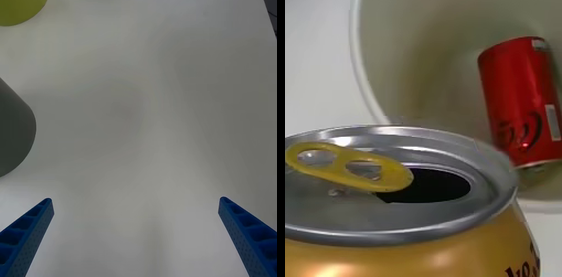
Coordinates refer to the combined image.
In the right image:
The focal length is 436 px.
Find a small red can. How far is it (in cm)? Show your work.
Position in the image: (523, 101)
Edge pixels: (510, 40), (536, 166)
Size in pixels = √((536 - 510)² + (166 - 40)²) = 129 px
Physical size ≈ 11.6 cm
Distance = focal length × physical size / size in pixels = 436 × 11.6 / 129 = 39.2 cm
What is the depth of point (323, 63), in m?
0.49
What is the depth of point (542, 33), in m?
0.40
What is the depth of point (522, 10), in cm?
38.3
